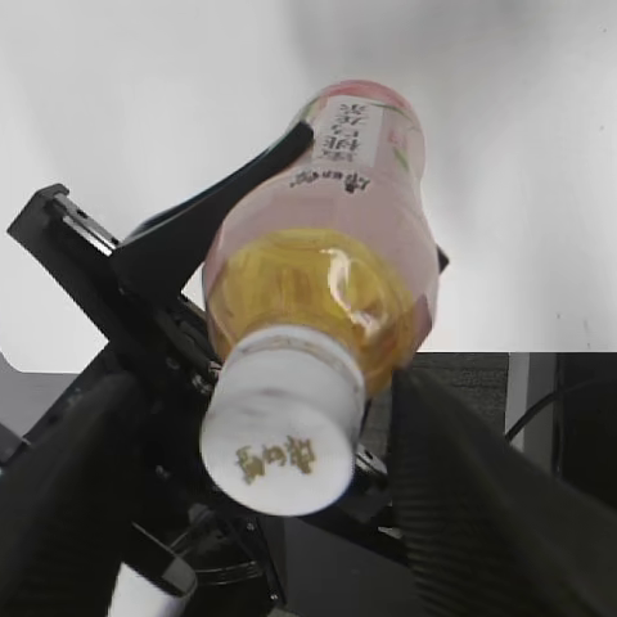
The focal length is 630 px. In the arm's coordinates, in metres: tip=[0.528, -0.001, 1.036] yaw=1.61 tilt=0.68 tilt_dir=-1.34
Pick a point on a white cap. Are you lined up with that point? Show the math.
White cap: at (282, 424)
Going straight down, the gripper lands at: (265, 417)
Error right in the image ≈ 0.008 m
Error up in the image ≈ 0.008 m
Image right, in the arm's axes = (cos(yaw), sin(yaw)) = (cos(1.61), sin(1.61)) = (-0.039, 0.999)
Image up, in the arm's axes = (-sin(yaw), cos(yaw)) = (-0.999, -0.039)
Move = error right × image right + error up × image up = 0.008 × (-0.039, 0.999) + 0.008 × (-0.999, -0.039) = (-0.008, 0.008) m
Goal = tip + move = (0.528, -0.001) + (-0.008, 0.008) = (0.520, 0.007) m
Length of the move = √((-0.008)² + 0.008²) = 0.011 m
Lined up (within 0.02 m)? 0.011 < 0.02, so yes
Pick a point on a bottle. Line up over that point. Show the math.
Bottle: at (321, 270)
Going straight down, the gripper lands at: (265, 417)
Error right in the image ≈ -0.006 m (measured parallel to the ground, though from here the point appears right of the landing spot)
Error up in the image ≈ 0.017 m
Image right, in the arm's axes = (cos(yaw), sin(yaw)) = (cos(1.61), sin(1.61)) = (-0.039, 0.999)
Image up, in the arm's axes = (-sin(yaw), cos(yaw)) = (-0.999, -0.039)
Move = error right × image right + error up × image up = -0.006 × (-0.039, 0.999) + 0.017 × (-0.999, -0.039) = (-0.017, -0.007) m
Goal = tip + move = (0.528, -0.001) + (-0.017, -0.007) = (0.511, -0.008) m
Length of the move = √((-0.017)² + (-0.007)²) = 0.018 m
Lined up before moving (within 0.02 m)? 0.018 < 0.02, so yes
